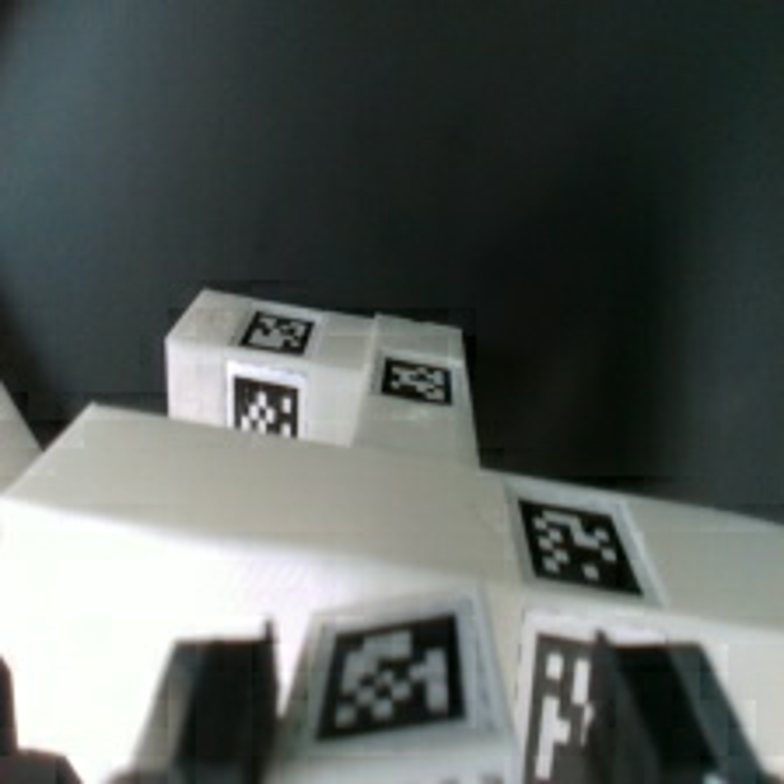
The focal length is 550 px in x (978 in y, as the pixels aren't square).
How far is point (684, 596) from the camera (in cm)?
10.1
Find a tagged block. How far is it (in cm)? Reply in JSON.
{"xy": [316, 369], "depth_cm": 16.2}
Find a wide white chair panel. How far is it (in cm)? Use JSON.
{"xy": [211, 526], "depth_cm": 10.0}
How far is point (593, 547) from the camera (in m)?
0.109
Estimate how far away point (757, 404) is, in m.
0.193
